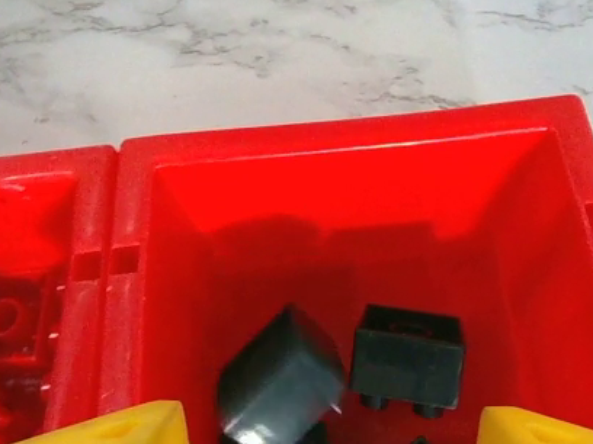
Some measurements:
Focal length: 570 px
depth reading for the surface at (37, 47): 28 cm
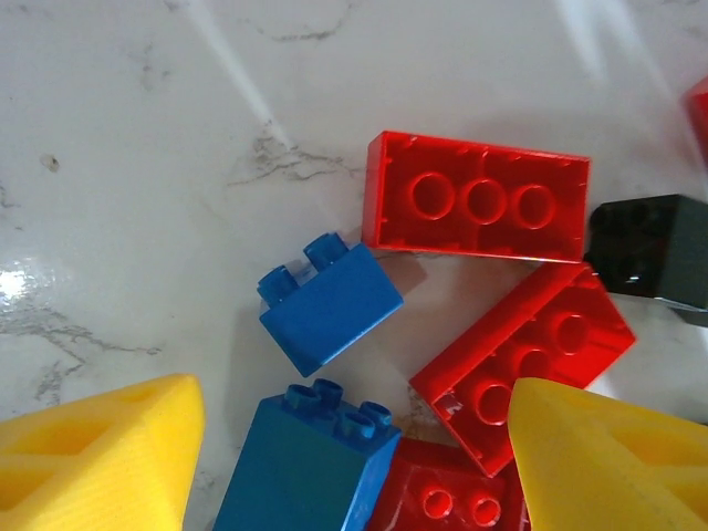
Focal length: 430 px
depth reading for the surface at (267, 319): 10 cm
